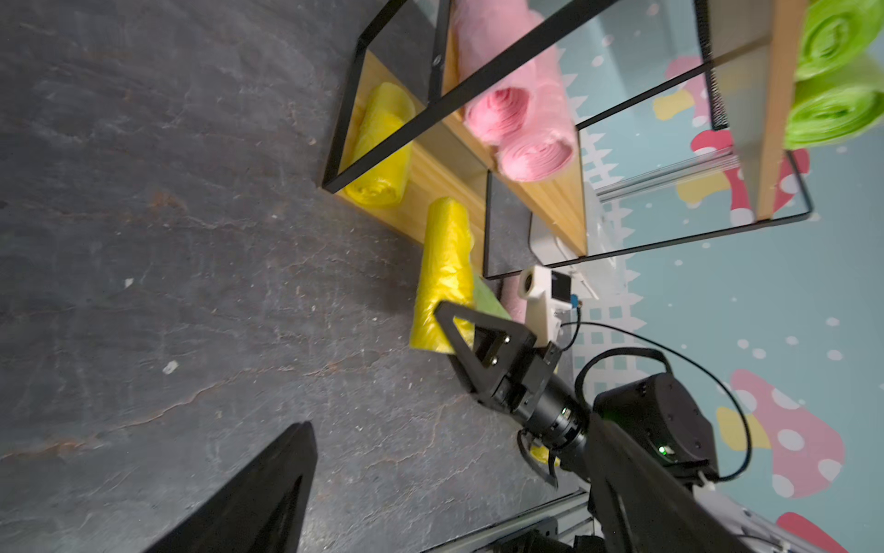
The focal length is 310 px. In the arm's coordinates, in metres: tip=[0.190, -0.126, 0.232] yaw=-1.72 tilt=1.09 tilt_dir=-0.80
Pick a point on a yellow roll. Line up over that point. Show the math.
Yellow roll: at (446, 271)
Spot straight below the gripper: (227, 404)
Offset right in the picture ≈ 0.122 m
Offset up in the picture ≈ 0.102 m
Picture right, in the arm's axes = (cos(yaw), sin(yaw)) = (cos(-1.72), sin(-1.72)) = (-0.149, -0.989)
Picture up, in the arm's axes = (-sin(yaw), cos(yaw)) = (0.989, -0.149)
Move = offset right × picture right + offset up × picture up = 0.122 × (-0.149, -0.989) + 0.102 × (0.989, -0.149) = (0.083, -0.136) m
Goal = tip + move = (0.190, -0.126) + (0.083, -0.136) = (0.273, -0.262) m
Distance to move = √(0.083² + (-0.136)²) = 0.159 m
Already lined up (within 0.02 m)? 0.159 ≥ 0.02, so no
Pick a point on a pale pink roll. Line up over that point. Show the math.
Pale pink roll: at (535, 152)
Spot straight below the gripper: (227, 404)
Offset right in the picture ≈ 0.121 m
Offset up in the picture ≈ 0.174 m
Picture right, in the arm's axes = (cos(yaw), sin(yaw)) = (cos(-1.72), sin(-1.72)) = (-0.149, -0.989)
Picture up, in the arm's axes = (-sin(yaw), cos(yaw)) = (0.989, -0.149)
Move = offset right × picture right + offset up × picture up = 0.121 × (-0.149, -0.989) + 0.174 × (0.989, -0.149) = (0.154, -0.146) m
Goal = tip + move = (0.190, -0.126) + (0.154, -0.146) = (0.344, -0.272) m
Distance to move = √(0.154² + (-0.146)²) = 0.212 m
Already lined up (within 0.02 m)? 0.212 ≥ 0.02, so no
